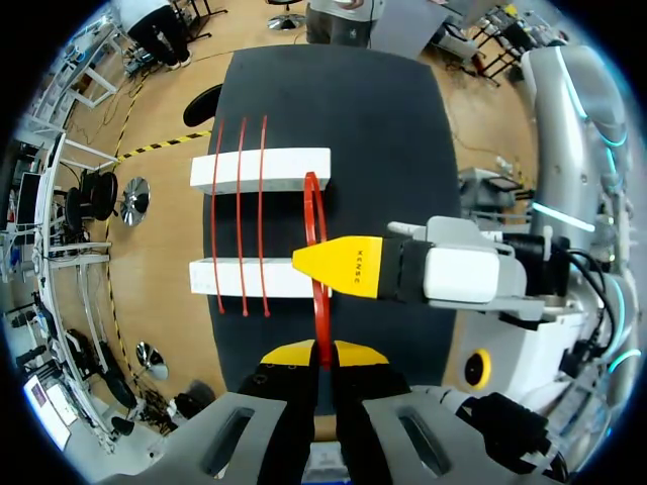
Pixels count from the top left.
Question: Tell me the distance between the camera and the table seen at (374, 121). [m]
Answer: 0.489 m

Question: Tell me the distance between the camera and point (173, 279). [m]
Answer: 1.176 m

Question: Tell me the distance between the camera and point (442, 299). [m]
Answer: 0.075 m

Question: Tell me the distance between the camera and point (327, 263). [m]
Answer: 0.101 m

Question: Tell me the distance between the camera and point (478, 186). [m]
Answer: 1.009 m

